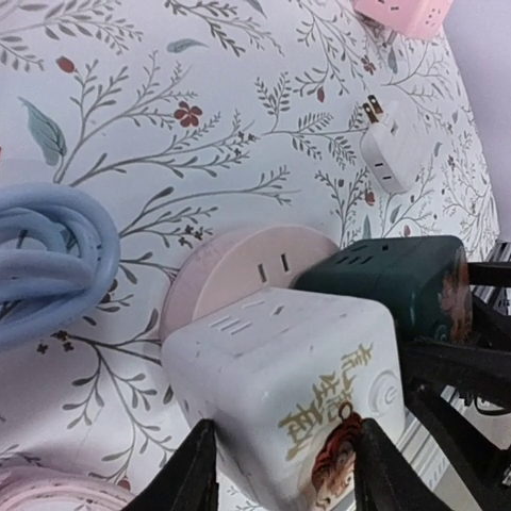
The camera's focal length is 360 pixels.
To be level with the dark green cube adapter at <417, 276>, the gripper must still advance 1.6 in.
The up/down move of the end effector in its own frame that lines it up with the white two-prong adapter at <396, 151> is 1.8 in up.
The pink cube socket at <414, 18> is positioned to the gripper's right.
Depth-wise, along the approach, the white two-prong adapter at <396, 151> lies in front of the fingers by 7.8 in.
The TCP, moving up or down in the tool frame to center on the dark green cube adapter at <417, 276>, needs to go 1.2 in up.
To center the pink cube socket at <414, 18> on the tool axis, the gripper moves 4.0 in right and 6.1 in up.
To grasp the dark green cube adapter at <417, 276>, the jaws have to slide right.
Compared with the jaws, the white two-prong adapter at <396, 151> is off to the right.
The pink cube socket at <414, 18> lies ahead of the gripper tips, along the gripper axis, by 8.9 in.
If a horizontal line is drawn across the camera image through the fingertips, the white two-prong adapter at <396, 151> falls above it.
